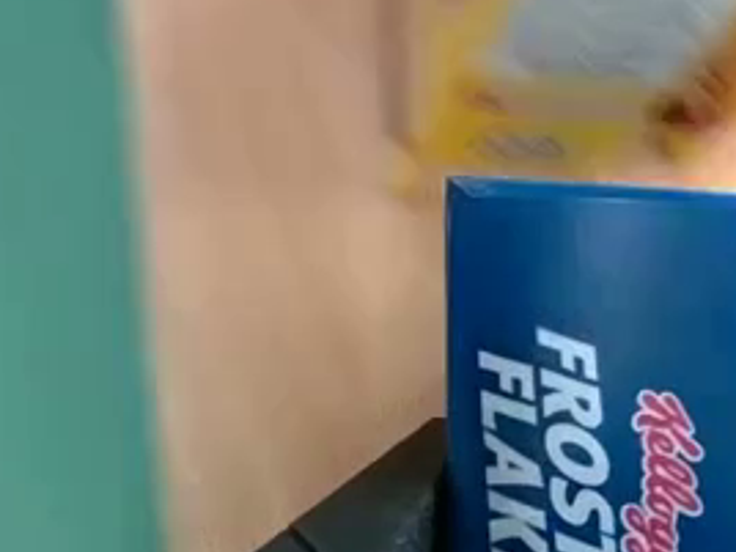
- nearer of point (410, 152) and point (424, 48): point (424, 48)
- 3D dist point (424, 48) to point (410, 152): 41 mm
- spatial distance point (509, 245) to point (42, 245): 193 mm
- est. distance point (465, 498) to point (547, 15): 85 mm
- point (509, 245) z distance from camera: 83 mm
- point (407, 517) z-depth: 80 mm
